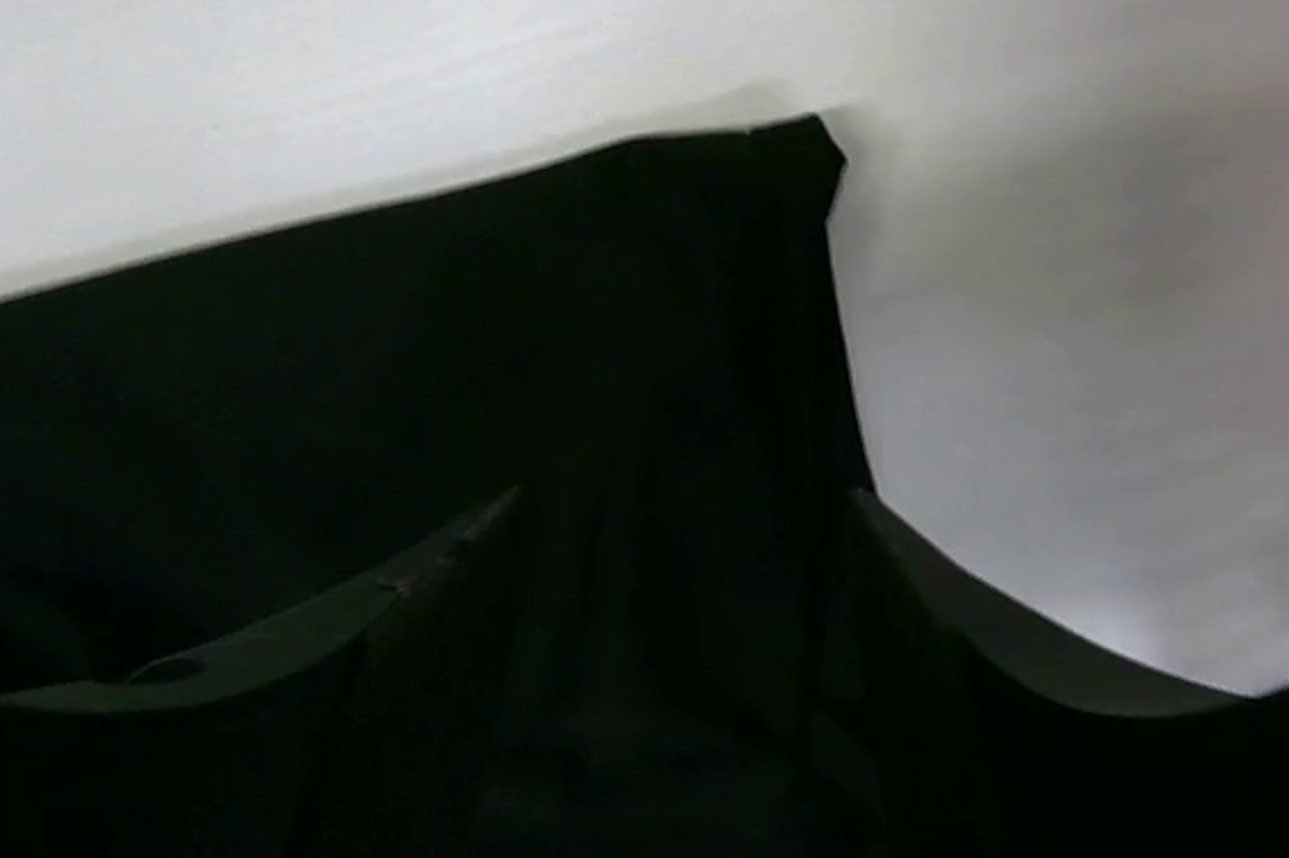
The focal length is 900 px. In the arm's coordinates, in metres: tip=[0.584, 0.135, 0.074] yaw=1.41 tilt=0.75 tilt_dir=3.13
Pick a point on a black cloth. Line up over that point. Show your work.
Black cloth: pixel (215, 432)
Going straight down, the gripper lands at: (728, 452)
Offset right in the picture ~ -0.123 m
Offset up in the picture ~ 0.001 m
Picture right, in the arm's axes = (cos(yaw), sin(yaw)) = (cos(1.41), sin(1.41)) = (0.160, 0.987)
Picture up, in the arm's axes = (-sin(yaw), cos(yaw)) = (-0.987, 0.160)
Move = offset right * picture right + offset up * picture up = -0.123 * (0.160, 0.987) + 0.001 * (-0.987, 0.160) = (-0.021, -0.121) m
New position = tip + move = (0.584, 0.135) + (-0.021, -0.121) = (0.563, 0.014) m
Length of the move = sqrt((-0.021)**2 + (-0.121)**2) = 0.123 m
Lined up already (within 0.02 m)? 0.123 >= 0.02, so no
